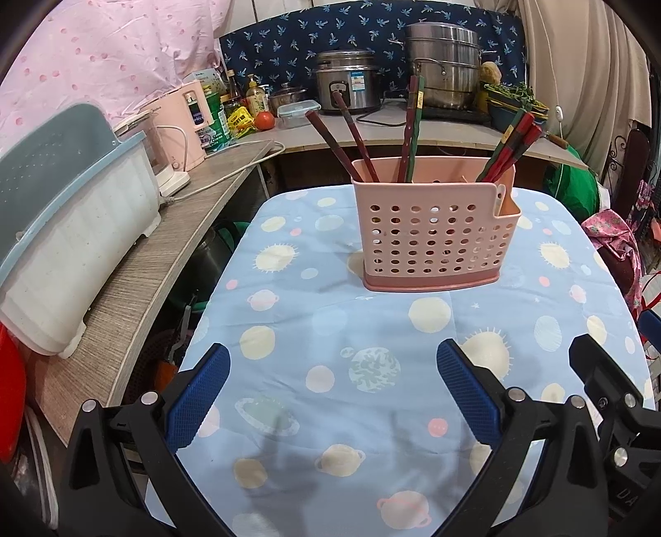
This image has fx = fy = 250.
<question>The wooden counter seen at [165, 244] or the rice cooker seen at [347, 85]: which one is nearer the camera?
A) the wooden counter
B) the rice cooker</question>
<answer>A</answer>
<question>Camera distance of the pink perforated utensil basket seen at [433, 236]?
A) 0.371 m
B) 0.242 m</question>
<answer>B</answer>
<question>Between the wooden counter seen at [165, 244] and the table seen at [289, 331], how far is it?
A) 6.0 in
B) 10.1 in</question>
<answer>B</answer>
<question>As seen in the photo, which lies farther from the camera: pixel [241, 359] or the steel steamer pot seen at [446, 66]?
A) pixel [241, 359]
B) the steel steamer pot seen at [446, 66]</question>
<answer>B</answer>
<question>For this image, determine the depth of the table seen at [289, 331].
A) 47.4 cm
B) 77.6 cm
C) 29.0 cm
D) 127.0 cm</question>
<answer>C</answer>
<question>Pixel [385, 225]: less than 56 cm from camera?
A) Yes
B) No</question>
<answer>A</answer>
